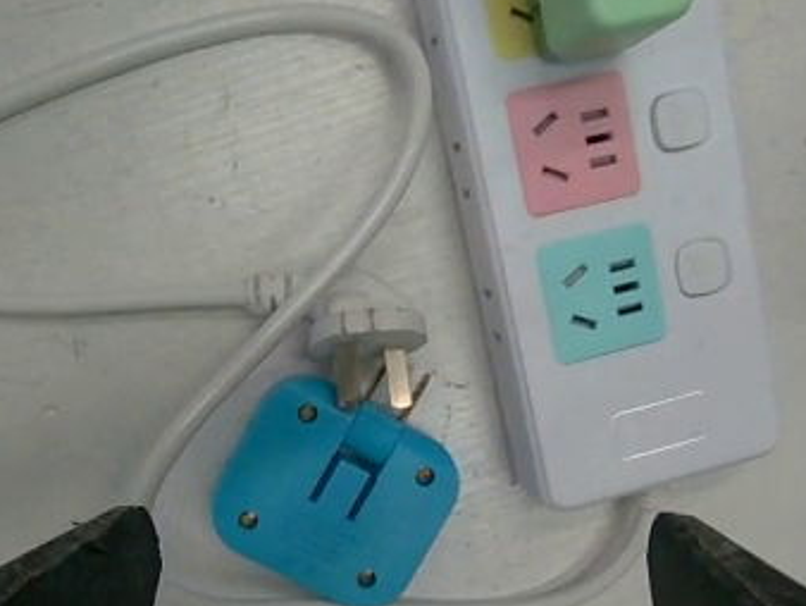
1. If this image were rotated 180 degrees, which side of the power strip would the gripper be on, right or left?
right
2. Was the camera aimed too far right to have the power strip centred?
no
